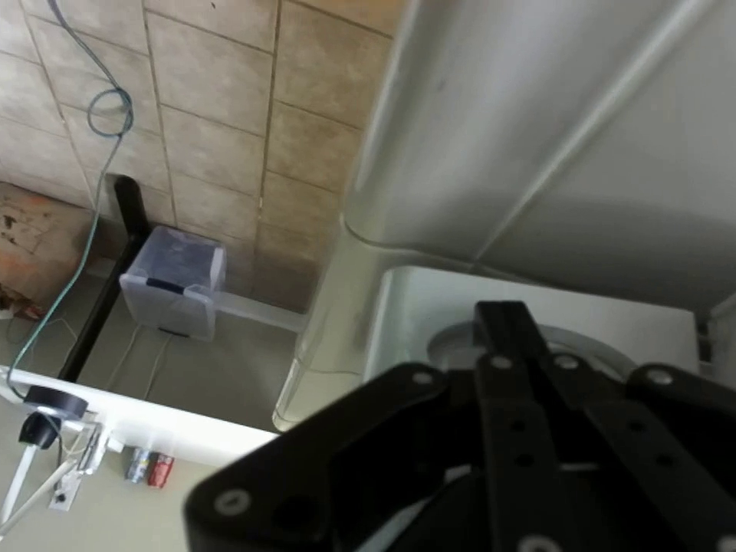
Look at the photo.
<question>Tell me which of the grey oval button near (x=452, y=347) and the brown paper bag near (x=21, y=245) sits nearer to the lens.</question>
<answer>grey oval button</answer>
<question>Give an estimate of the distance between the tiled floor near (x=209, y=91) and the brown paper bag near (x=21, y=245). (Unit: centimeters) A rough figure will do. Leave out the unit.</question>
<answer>104</answer>
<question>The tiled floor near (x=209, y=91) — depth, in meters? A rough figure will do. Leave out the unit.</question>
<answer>1.52</answer>
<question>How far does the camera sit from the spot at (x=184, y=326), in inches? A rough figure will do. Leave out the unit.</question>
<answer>94</answer>
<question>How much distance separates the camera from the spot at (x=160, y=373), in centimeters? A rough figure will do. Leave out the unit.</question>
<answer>247</answer>
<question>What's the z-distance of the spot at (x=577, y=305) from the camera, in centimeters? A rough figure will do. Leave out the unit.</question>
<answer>17</answer>
